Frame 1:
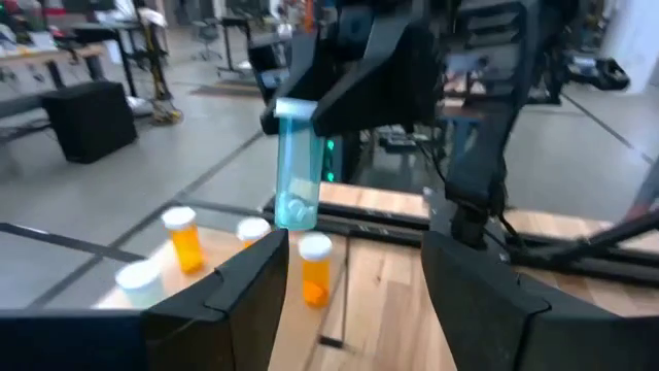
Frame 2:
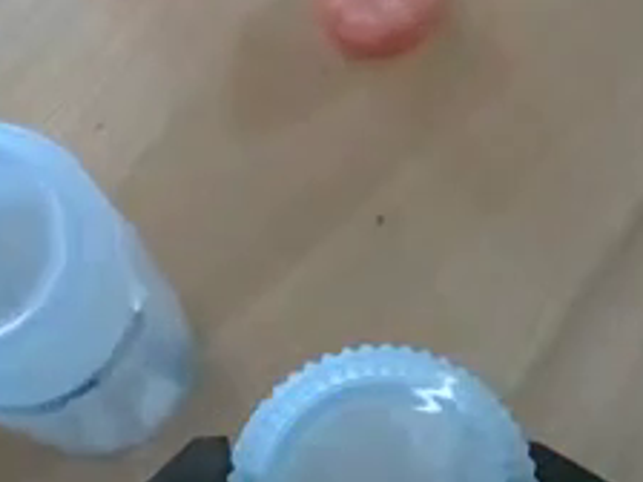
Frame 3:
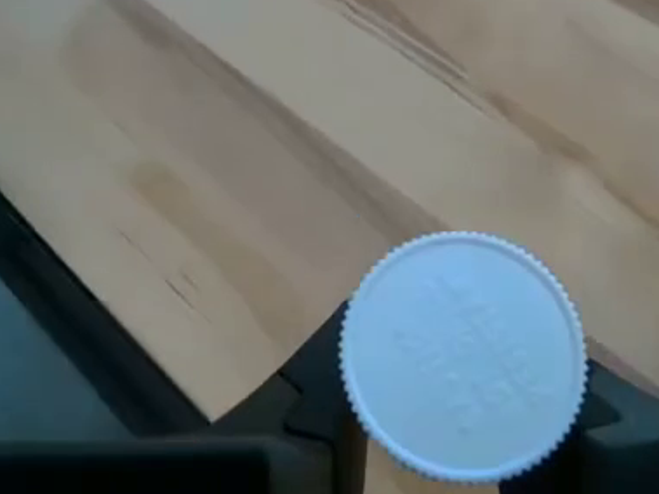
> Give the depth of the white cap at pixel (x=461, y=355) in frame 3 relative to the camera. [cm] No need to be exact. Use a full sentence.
The white cap at pixel (x=461, y=355) in frame 3 is at a depth of 6 centimetres.
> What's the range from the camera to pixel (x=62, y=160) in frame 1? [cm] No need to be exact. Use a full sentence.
As far as I can tell, pixel (x=62, y=160) in frame 1 is 289 centimetres from the camera.
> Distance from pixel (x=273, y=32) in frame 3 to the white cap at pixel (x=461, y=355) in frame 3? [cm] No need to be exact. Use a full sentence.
A straight line from the white cap at pixel (x=461, y=355) in frame 3 to pixel (x=273, y=32) in frame 3 would be 17 centimetres long.
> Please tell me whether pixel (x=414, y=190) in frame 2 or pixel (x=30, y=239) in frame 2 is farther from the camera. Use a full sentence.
From the camera's viewpoint, the farther of pixel (x=414, y=190) in frame 2 and pixel (x=30, y=239) in frame 2 is pixel (x=414, y=190) in frame 2.
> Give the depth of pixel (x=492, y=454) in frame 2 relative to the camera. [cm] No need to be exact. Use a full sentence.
The camera sees pixel (x=492, y=454) in frame 2 at a depth of 9 centimetres.
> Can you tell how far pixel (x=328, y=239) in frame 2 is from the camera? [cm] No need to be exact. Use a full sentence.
From where the picture was taken, pixel (x=328, y=239) in frame 2 is about 16 centimetres away.
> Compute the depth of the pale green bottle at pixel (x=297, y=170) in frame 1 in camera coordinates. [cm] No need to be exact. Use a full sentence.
From the lens, the pale green bottle at pixel (x=297, y=170) in frame 1 is about 16 centimetres away.
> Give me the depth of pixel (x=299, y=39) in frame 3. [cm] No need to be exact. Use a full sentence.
The estimated depth of pixel (x=299, y=39) in frame 3 from the camera is 20 centimetres.
